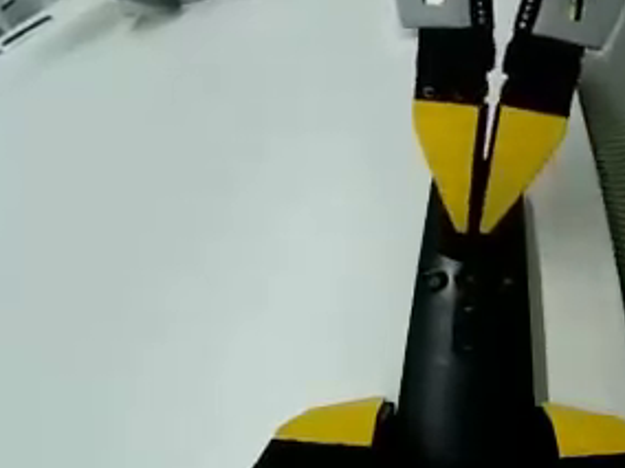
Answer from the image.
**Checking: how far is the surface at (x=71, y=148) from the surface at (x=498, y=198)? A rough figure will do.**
~30 centimeters.

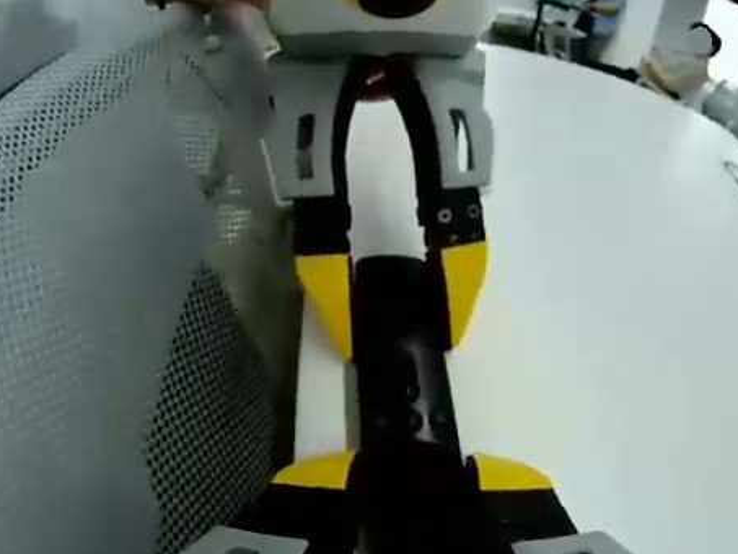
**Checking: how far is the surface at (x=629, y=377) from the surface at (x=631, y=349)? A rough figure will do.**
~2 centimeters.

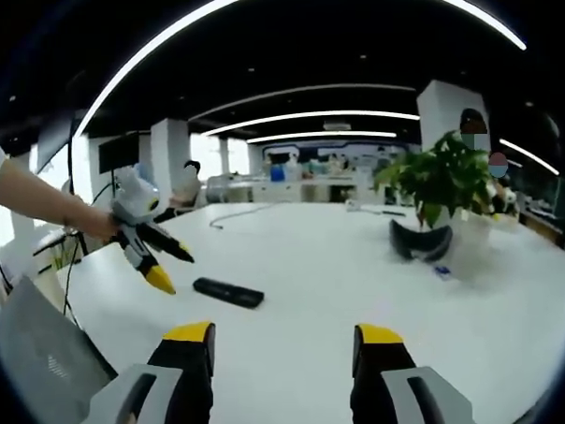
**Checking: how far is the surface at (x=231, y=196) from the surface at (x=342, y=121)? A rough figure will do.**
~352 centimeters.

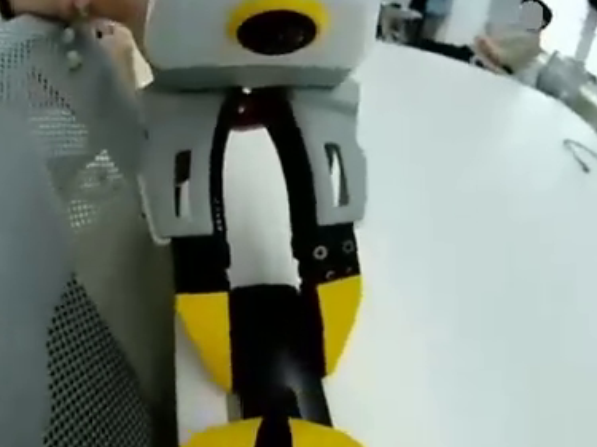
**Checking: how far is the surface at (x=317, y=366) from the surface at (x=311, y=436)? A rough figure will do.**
~5 centimeters.

